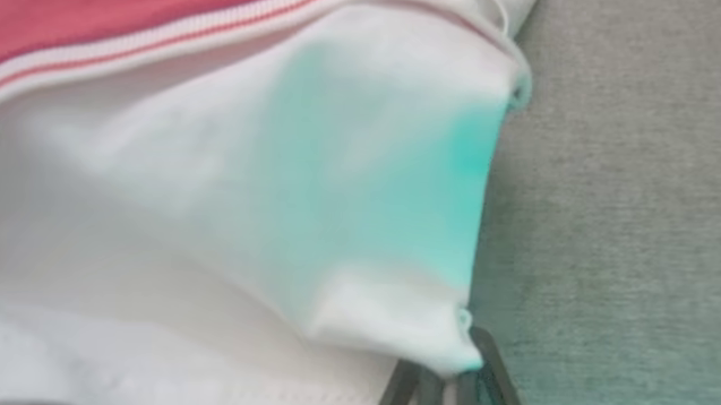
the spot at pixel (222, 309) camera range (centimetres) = 10.3
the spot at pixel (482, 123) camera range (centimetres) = 8.8
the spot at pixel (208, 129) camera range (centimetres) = 9.6
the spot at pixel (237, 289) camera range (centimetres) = 10.2
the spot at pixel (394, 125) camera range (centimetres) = 9.1
